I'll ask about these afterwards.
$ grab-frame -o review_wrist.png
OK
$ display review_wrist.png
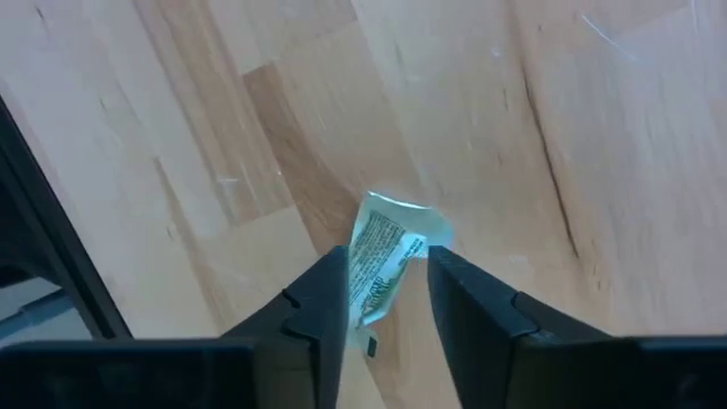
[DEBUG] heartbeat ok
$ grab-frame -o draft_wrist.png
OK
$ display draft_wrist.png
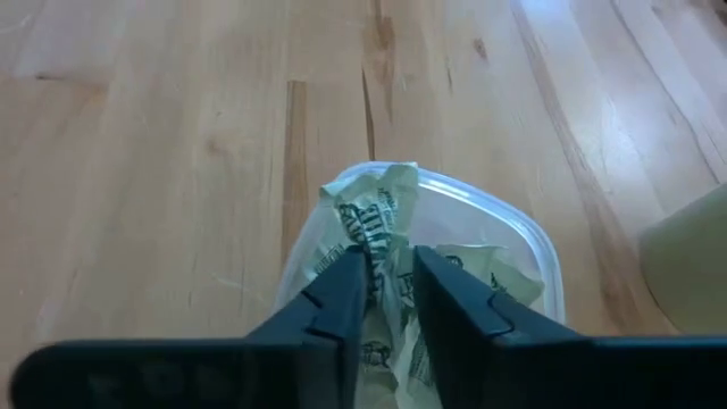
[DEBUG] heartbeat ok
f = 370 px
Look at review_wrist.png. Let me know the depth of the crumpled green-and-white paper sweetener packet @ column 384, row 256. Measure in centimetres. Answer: Seen from the camera, the crumpled green-and-white paper sweetener packet @ column 384, row 256 lies at a depth of 12.5 cm.
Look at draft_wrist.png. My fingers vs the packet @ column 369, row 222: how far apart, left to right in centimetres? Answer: Measured left/right from the fingertips, the packet @ column 369, row 222 sits 0.8 cm to the left.
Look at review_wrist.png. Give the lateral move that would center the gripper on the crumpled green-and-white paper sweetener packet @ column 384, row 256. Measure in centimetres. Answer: Lining my fingers up with the crumpled green-and-white paper sweetener packet @ column 384, row 256 takes a sideways move of 0.3 cm to the left.
